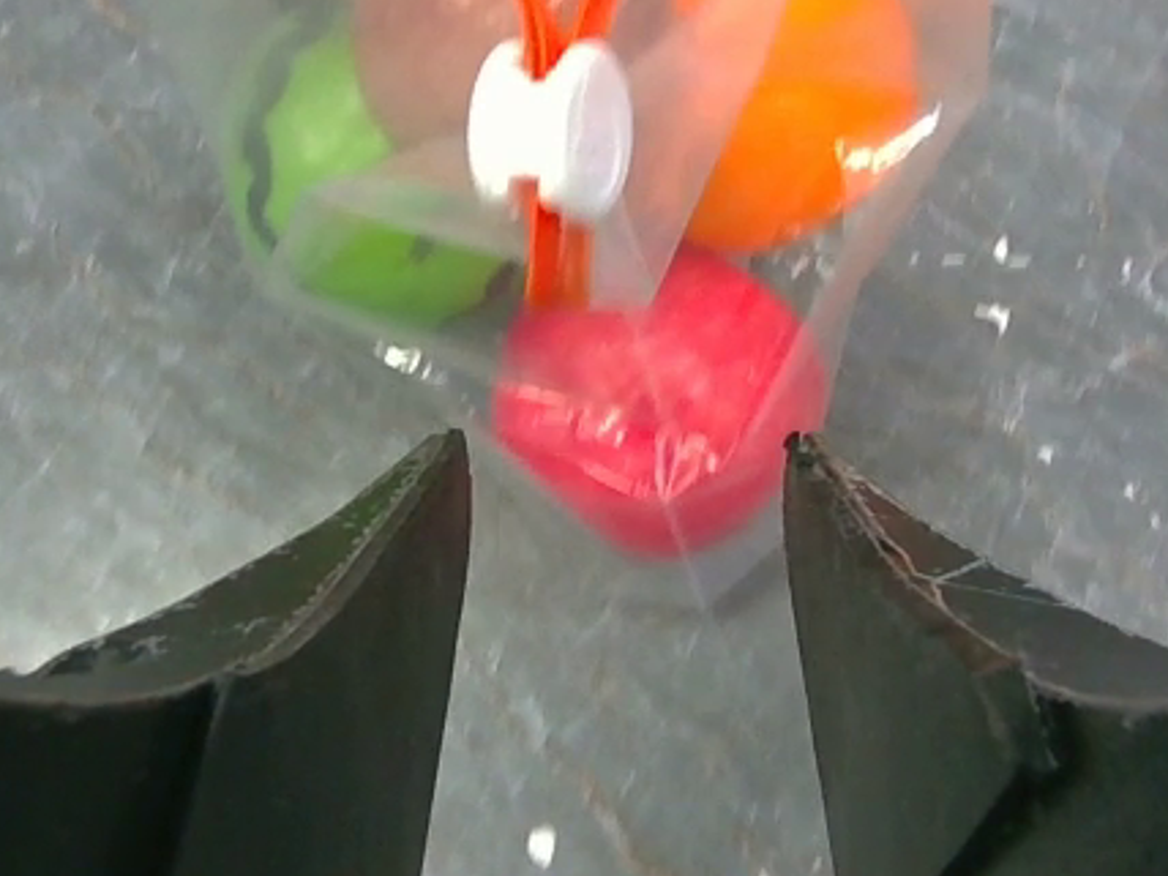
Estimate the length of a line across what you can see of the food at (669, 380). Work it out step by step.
Physical size ≈ 6.5 cm
Endpoints: (561, 498), (759, 284)
Size in the image = √((759 - 561)² + (498 - 284)²) = 292 px
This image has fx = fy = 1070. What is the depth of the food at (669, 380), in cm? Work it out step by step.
Distance from the camera = focal length · physical size / size in the image = 1070 · 6.5 / 292 = 23.8 cm
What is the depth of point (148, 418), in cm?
29.3
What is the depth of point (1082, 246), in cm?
34.8
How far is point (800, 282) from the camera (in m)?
0.327
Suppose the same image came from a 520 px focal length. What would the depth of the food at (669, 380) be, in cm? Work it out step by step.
Distance from the camera = focal length · physical size / size in the image = 520 · 6.5 / 292 = 11.6 cm
